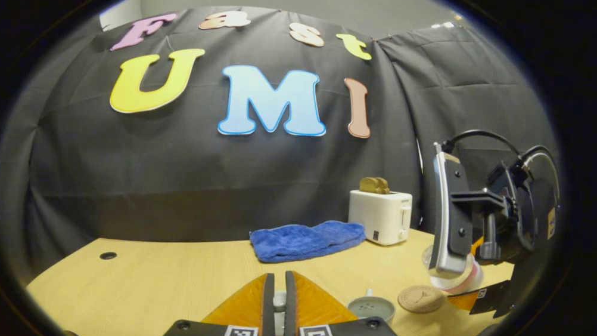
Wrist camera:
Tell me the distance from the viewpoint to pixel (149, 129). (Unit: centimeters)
47.8 cm
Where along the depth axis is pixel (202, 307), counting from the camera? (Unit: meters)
0.206 m
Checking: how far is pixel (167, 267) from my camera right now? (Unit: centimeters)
32.0 cm
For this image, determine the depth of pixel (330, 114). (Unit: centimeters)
78.7 cm
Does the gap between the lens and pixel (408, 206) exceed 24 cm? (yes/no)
yes
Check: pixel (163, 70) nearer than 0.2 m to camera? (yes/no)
no
